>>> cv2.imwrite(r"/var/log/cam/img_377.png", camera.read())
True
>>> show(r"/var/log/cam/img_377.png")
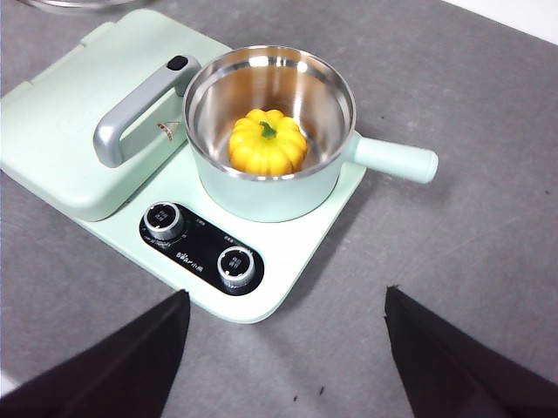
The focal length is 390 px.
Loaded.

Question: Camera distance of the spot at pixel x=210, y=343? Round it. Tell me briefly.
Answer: Roughly 15 inches.

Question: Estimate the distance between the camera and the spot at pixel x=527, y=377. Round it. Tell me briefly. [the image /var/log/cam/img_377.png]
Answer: Its depth is about 3 inches.

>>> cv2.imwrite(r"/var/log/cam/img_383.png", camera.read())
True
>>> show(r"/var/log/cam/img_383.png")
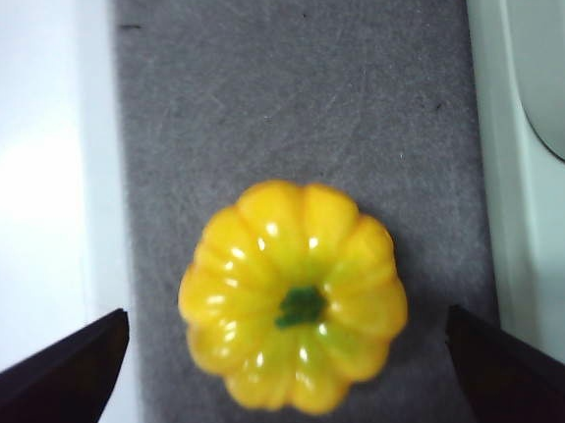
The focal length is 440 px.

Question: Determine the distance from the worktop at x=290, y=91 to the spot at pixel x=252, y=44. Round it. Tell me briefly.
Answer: Around 1 inch, point to point.

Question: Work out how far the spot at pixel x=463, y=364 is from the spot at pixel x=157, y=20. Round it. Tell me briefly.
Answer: About 7 inches.

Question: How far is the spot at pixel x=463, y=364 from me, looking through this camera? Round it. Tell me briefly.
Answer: 4 inches or so.

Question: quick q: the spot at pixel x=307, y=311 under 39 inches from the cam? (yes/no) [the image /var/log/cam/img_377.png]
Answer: yes

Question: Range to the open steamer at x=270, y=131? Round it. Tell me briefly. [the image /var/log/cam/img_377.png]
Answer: Close to 15 inches.

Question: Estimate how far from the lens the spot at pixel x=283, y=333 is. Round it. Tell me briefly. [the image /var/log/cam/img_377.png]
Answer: Around 16 inches.

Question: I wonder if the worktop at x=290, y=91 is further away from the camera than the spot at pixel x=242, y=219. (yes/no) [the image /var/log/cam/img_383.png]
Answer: yes

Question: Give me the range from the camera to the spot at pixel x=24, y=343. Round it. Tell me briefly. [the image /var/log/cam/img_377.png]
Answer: About 15 inches from the camera.

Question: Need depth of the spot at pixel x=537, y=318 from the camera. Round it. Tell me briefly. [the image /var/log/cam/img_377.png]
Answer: The camera is 16 inches from the spot at pixel x=537, y=318.

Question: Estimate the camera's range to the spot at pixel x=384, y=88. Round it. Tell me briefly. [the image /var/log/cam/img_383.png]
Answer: The spot at pixel x=384, y=88 sits about 8 inches away.

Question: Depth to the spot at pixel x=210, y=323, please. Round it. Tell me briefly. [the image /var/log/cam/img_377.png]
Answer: The camera is 16 inches from the spot at pixel x=210, y=323.

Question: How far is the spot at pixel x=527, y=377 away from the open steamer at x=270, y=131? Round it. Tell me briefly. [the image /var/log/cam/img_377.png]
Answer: ~13 inches

